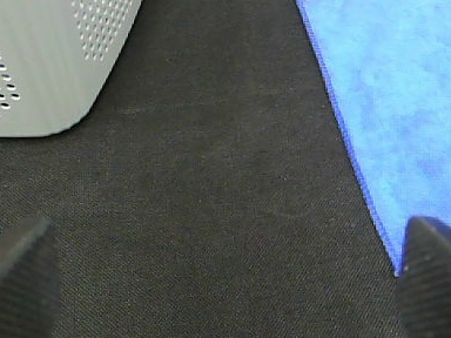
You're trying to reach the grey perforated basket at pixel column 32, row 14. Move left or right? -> Left
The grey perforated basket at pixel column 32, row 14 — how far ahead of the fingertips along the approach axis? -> 255mm
